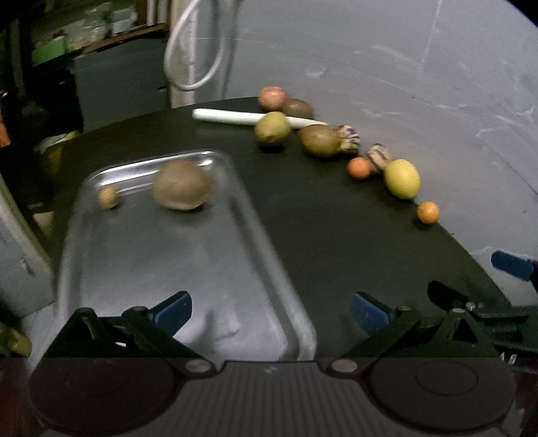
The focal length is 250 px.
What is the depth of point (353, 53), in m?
0.325
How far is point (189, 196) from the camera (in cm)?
24.2
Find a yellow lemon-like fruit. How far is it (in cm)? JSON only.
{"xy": [402, 179], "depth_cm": 31.2}
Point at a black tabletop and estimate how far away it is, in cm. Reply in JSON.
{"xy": [336, 235], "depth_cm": 27.4}
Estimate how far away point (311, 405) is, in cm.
4.2
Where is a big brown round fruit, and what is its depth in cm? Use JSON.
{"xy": [182, 185], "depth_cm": 23.8}
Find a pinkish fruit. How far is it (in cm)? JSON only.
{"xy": [272, 97], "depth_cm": 45.7}
